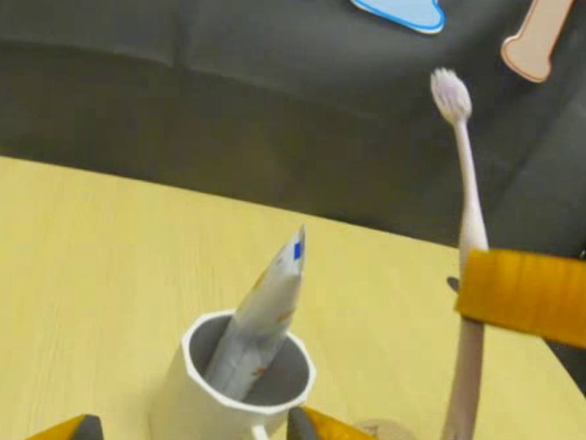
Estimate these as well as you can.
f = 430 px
<question>Distance from camera to point (329, 380): does it exceed 160 mm?
A: Yes
B: No</question>
<answer>A</answer>
<question>Would you say point (511, 59) or point (125, 399) is farther from the camera?
A: point (125, 399)
B: point (511, 59)</question>
<answer>B</answer>
<question>Compute the norm of the vector from point (329, 380) to point (511, 59).
A: 360 mm
B: 606 mm
C: 214 mm</question>
<answer>B</answer>
<question>Say the depth of point (29, 398).
A: 208 mm
B: 861 mm
C: 102 mm
D: 423 mm</question>
<answer>A</answer>
